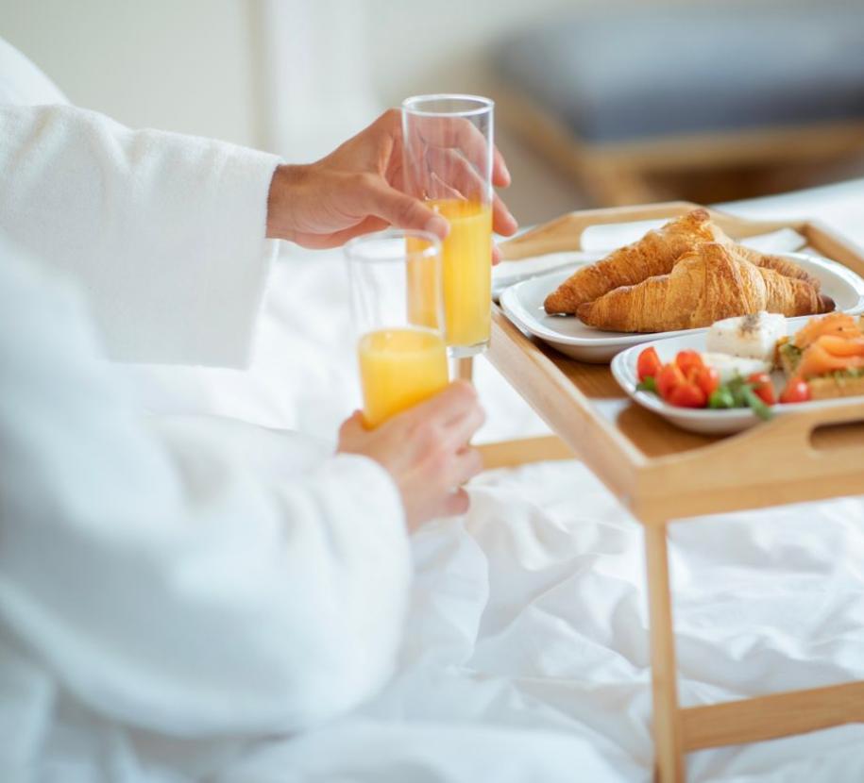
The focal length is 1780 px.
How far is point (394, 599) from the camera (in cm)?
88.4
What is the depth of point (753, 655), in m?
1.03
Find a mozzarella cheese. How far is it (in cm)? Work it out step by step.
Position in the image: (747, 336)
Opposite edges: (705, 341), (785, 331)
Size in the image = √((785 - 705)² + (341 - 331)²) = 81 px
Real size ≈ 4.5 cm
Depth = focal length × real size / size in the image = 1780 × 4.5 / 81 = 98.9 cm
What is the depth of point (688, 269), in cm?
108.3
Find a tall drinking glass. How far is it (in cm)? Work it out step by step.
Position in the image: (459, 201)
Opposite edges: (444, 95), (472, 354)
Size in the image = √((472 - 444)² + (354 - 95)²) = 261 px
Real size ≈ 15.5 cm
Depth = focal length × real size / size in the image = 1780 × 15.5 / 261 = 105.7 cm
